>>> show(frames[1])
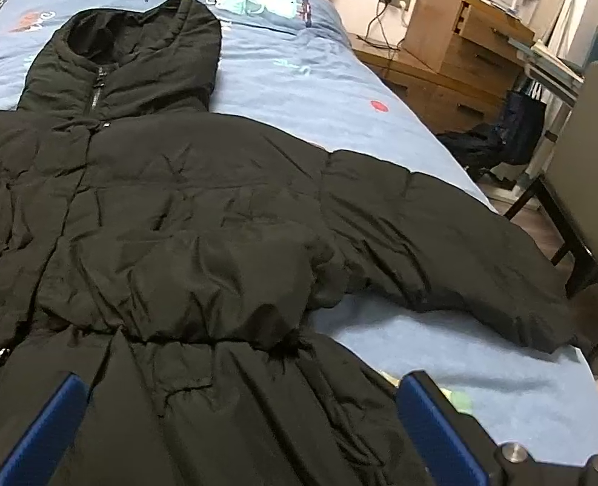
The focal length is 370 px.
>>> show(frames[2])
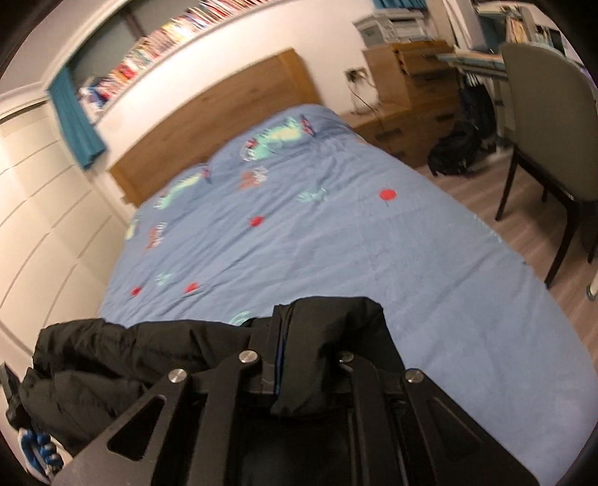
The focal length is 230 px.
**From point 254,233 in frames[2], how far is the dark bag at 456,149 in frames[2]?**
113 centimeters.

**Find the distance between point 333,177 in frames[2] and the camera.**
62 centimeters.

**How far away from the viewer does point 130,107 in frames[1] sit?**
38 centimeters.

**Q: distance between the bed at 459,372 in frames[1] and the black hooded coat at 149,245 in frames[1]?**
25 centimeters.

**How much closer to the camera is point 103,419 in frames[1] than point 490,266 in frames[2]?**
13 centimeters.

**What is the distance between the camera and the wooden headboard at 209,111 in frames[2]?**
116 centimeters.

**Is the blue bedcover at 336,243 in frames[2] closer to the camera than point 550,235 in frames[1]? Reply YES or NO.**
YES.

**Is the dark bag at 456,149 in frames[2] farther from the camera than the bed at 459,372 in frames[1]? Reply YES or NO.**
YES.

